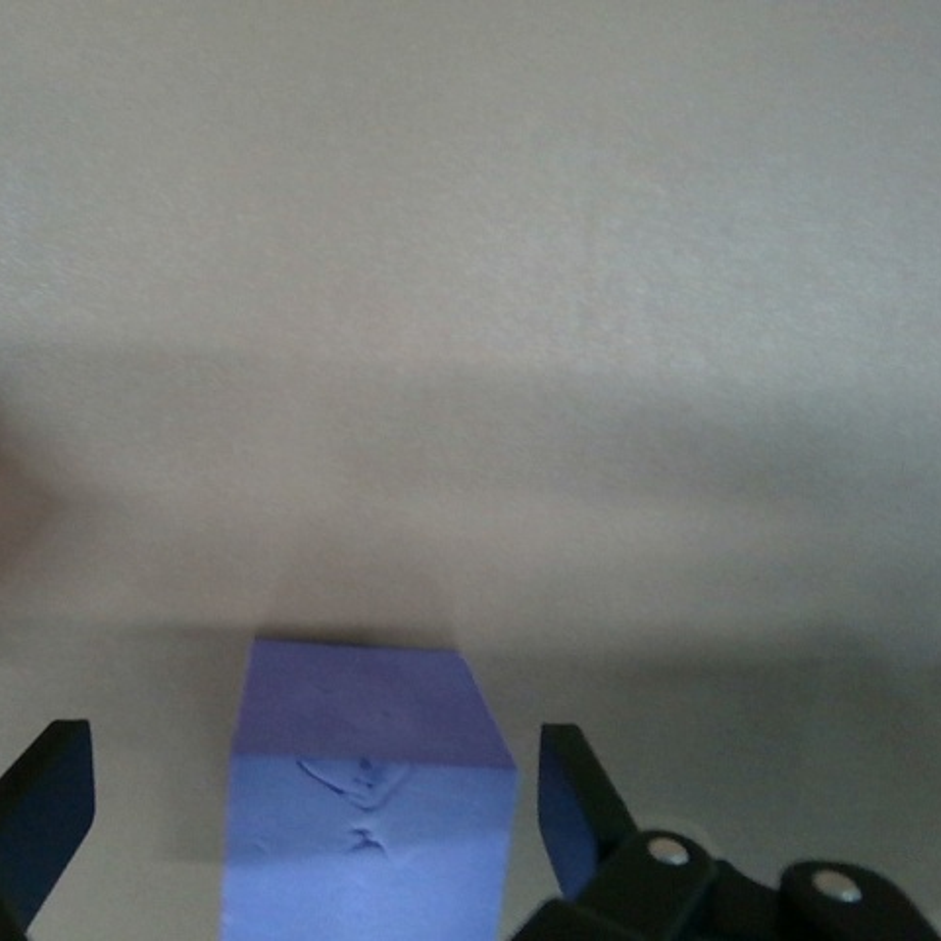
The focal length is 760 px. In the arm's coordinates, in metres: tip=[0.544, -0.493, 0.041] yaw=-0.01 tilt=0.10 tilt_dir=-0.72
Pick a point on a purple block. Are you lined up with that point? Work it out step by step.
Purple block: pixel (361, 785)
Going straight down, the gripper lands at: (315, 766)
Gap right in the picture ~ 0.009 m
Gap up in the picture ~ 0.003 m
Picture right, in the arm's axes = (cos(yaw), sin(yaw)) = (cos(-0.01), sin(-0.01)) = (1.000, -0.010)
Picture up, in the arm's axes = (-sin(yaw), cos(yaw)) = (0.010, 1.000)
Move = gap right * picture right + gap up * picture up = 0.009 * (1.000, -0.010) + 0.003 * (0.010, 1.000) = (0.009, 0.003) m
Goal = tip + move = (0.544, -0.493) + (0.009, 0.003) = (0.553, -0.490) m
Length of the move = sqrt(0.009**2 + 0.003**2) = 0.009 m
Lined up (within 0.02 m)? 0.009 < 0.02, so yes
